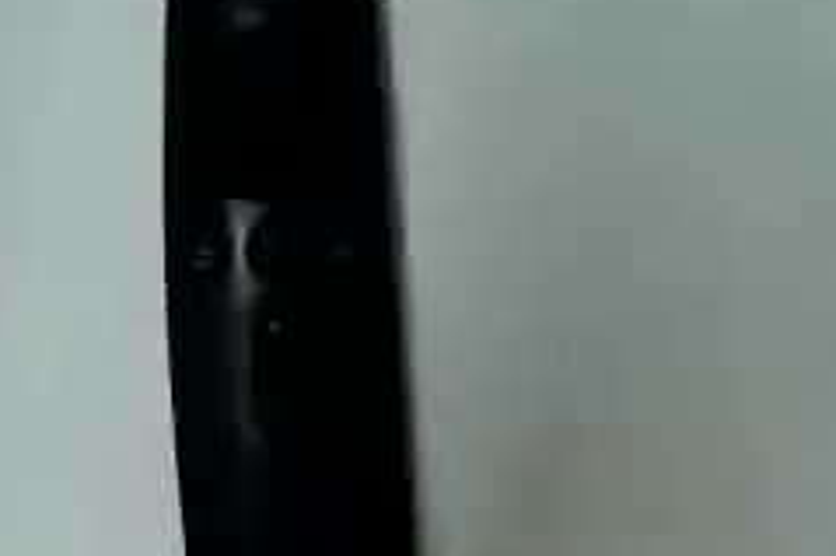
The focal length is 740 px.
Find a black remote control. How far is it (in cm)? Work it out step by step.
Pixel: (285, 330)
Edge pixels: (171, 330), (401, 316)
Span in pixels = sqrt((401 - 171)**2 + (330 - 316)**2) = 230 px
Actual span ~ 3.6 cm
Depth = focal length * actual span / span in pixels = 740 * 3.6 / 230 = 11.6 cm
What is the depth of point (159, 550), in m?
0.123
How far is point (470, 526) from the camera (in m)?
0.123
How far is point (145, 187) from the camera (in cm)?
13.1
